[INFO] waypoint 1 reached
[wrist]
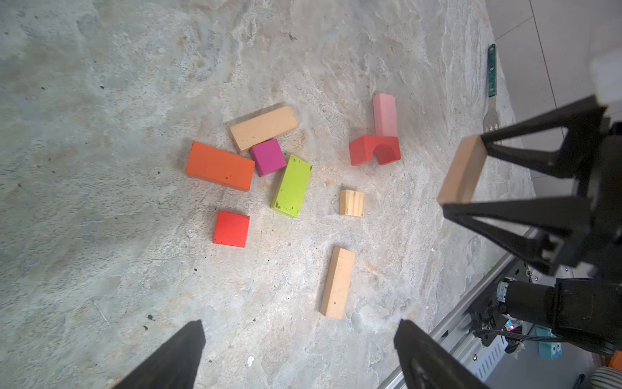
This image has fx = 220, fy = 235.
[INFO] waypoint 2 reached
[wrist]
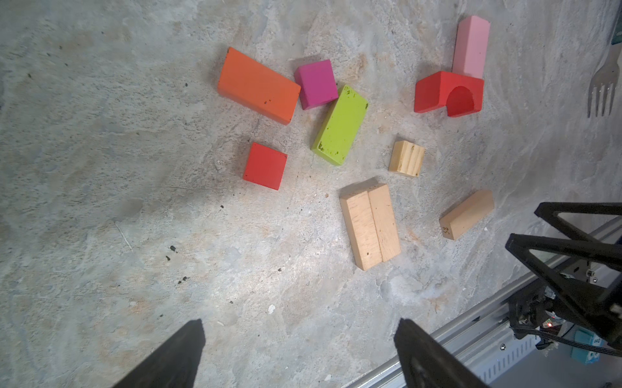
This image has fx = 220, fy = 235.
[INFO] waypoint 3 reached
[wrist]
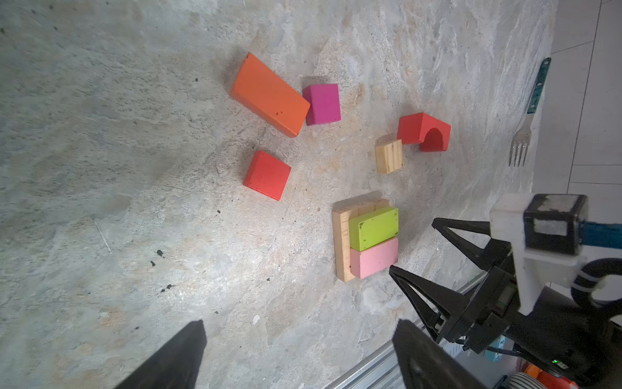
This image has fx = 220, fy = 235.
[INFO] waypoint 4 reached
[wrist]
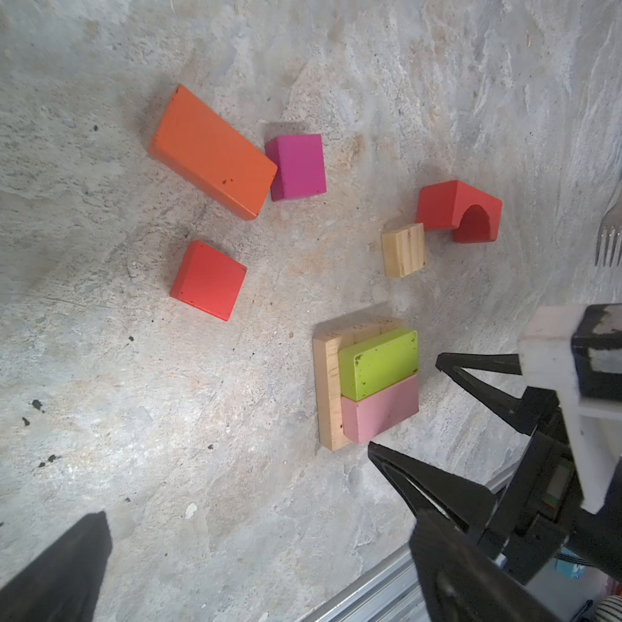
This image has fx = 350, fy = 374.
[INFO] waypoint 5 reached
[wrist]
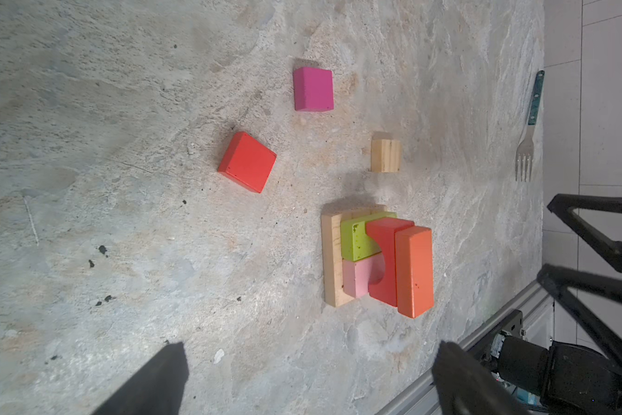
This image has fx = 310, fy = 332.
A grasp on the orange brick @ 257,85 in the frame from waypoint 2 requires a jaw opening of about 3.3 centimeters.
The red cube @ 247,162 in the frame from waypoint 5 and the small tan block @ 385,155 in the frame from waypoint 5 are 14.9 centimeters apart.
